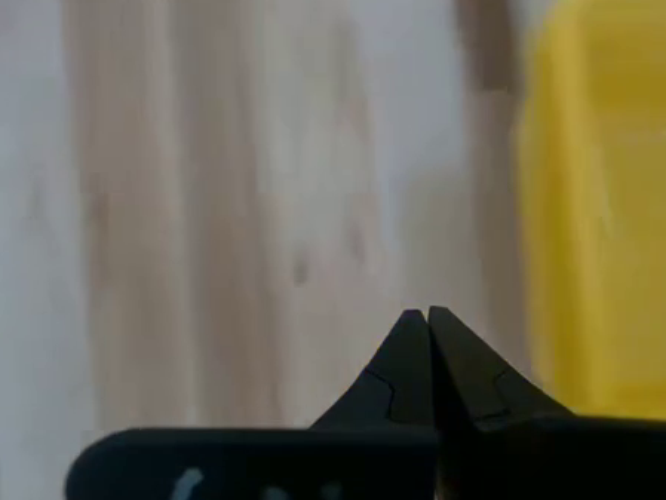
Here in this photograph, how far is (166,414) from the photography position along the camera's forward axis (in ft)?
0.70

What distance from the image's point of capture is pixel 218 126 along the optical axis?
0.22 meters

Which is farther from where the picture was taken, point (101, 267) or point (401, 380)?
point (101, 267)

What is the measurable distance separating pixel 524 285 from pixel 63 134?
217 millimetres

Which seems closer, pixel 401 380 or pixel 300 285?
pixel 401 380

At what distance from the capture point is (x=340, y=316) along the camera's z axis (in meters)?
0.21

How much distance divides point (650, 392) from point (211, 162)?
21.9 centimetres

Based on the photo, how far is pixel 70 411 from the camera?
21.7cm

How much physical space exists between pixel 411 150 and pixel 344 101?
0.123 feet

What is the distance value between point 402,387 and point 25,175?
0.719 ft

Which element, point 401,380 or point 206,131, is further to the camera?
point 206,131

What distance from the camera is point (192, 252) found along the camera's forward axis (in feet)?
0.71

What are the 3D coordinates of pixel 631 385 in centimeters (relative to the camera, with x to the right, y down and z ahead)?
(13.1, 5.9, 20.0)

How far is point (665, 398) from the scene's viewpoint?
0.20 m

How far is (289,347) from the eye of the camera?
21.4cm

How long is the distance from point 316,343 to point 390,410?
0.15 metres

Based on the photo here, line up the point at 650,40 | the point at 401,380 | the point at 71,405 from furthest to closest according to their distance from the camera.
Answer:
1. the point at 71,405
2. the point at 650,40
3. the point at 401,380

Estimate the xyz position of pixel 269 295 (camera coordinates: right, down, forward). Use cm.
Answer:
(-2.8, 2.0, 21.5)

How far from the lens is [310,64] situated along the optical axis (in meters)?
0.22

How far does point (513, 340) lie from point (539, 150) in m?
0.09

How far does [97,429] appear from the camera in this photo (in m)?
0.22

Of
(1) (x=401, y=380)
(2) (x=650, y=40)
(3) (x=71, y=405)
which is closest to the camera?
(1) (x=401, y=380)

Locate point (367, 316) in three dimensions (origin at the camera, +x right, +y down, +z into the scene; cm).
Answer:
(1.6, 2.9, 21.3)
